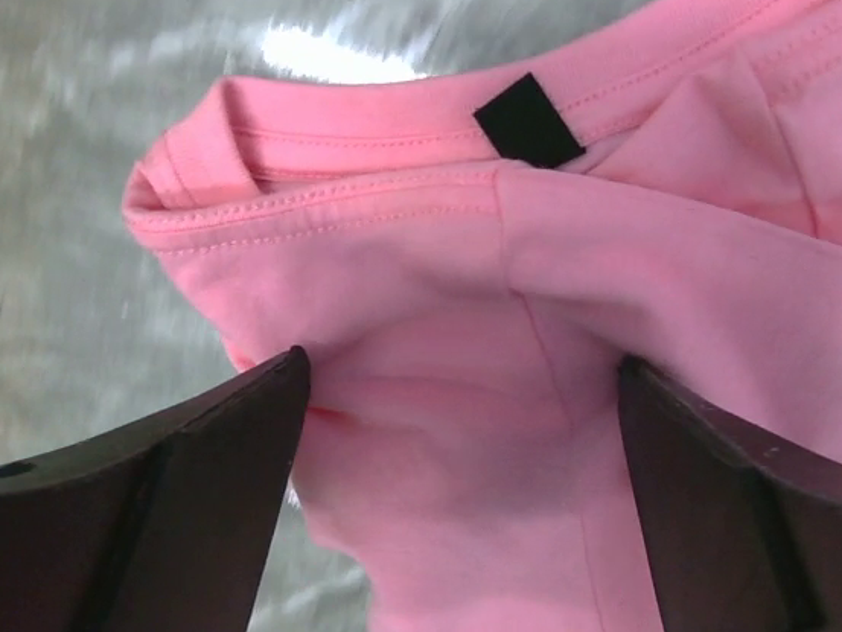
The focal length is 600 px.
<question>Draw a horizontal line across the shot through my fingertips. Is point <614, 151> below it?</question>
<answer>No.</answer>
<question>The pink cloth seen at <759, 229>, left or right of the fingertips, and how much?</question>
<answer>6.6 cm to the right.</answer>
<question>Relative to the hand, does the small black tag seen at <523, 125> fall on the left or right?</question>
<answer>Right.</answer>
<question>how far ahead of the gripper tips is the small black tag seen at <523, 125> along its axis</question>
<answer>3.1 cm.</answer>
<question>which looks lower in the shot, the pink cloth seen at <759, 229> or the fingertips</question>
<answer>The fingertips.</answer>
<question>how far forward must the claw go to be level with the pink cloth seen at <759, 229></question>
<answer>1.4 cm.</answer>
